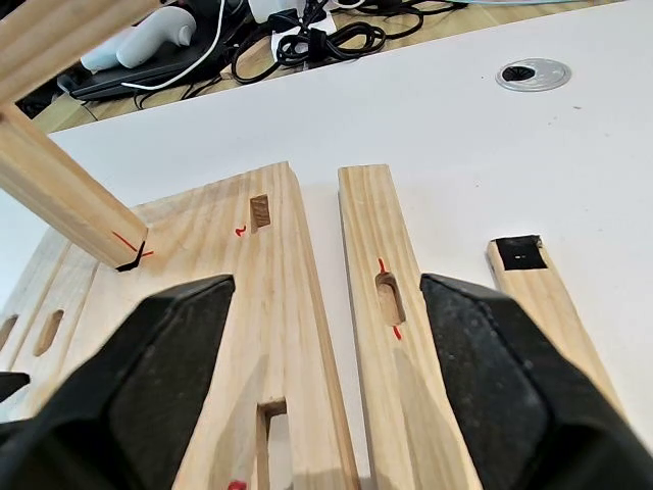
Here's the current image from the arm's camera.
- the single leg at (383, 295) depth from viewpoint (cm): 15.5
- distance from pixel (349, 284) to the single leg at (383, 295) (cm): 2.7
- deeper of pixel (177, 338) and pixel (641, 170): pixel (641, 170)
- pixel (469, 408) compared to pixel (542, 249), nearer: pixel (469, 408)
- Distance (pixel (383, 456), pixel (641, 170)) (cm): 22.5
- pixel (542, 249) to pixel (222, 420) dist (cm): 17.2
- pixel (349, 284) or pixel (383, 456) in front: pixel (383, 456)
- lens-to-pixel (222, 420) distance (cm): 12.9
